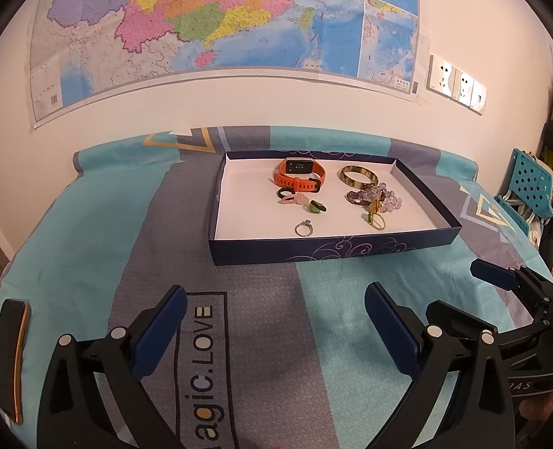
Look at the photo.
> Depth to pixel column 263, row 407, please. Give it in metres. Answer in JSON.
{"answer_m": 0.106}
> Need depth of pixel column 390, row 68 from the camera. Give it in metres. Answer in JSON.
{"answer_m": 0.313}
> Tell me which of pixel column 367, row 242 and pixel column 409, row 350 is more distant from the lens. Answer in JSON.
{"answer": "pixel column 367, row 242"}
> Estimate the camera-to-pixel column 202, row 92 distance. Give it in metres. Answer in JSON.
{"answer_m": 0.324}
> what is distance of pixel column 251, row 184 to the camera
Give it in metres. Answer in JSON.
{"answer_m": 0.294}
